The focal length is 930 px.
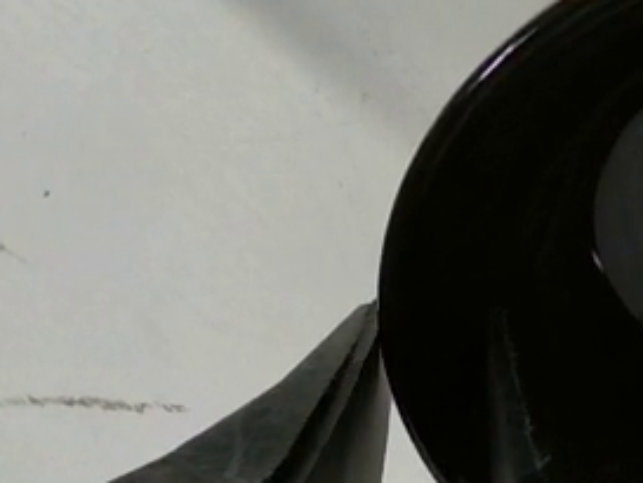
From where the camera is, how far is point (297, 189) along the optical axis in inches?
7.58

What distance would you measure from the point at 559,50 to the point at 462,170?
24 millimetres

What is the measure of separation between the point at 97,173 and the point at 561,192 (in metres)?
0.100

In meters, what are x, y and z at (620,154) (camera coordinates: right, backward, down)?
(0.053, -0.158, -0.015)

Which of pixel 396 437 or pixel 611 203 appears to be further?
pixel 396 437

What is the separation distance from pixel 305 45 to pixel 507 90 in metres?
0.051

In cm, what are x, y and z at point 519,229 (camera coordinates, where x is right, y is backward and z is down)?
(3.4, -15.6, -0.2)

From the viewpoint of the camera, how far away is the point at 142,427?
240mm

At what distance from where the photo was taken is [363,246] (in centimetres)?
19.5

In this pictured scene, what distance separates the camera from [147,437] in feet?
0.790

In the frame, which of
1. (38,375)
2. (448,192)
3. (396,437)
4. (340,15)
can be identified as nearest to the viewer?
(448,192)

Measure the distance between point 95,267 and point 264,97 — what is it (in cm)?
6.2

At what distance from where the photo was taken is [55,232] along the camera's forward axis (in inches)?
8.52

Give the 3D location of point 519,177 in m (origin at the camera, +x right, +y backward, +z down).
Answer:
(0.033, -0.151, -0.011)

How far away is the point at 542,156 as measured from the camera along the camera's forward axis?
15.1cm

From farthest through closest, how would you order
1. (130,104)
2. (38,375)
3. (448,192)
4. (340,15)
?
(38,375) > (130,104) > (340,15) > (448,192)

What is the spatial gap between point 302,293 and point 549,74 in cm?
8.4

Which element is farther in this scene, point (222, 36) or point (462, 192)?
point (222, 36)

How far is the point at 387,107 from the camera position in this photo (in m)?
0.178

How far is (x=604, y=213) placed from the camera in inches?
6.45

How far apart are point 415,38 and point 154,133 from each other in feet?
0.195

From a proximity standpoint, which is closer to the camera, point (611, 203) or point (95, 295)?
point (611, 203)

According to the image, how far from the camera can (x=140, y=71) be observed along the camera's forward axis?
19.0cm
